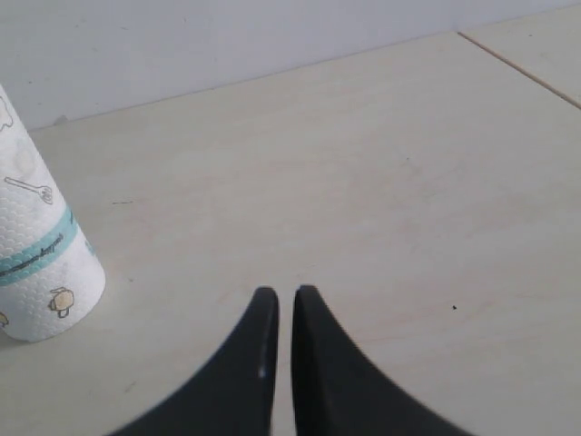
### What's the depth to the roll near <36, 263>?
31.2 cm

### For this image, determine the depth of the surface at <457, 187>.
39.9 cm

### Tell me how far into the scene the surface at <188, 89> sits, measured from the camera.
66.3 cm

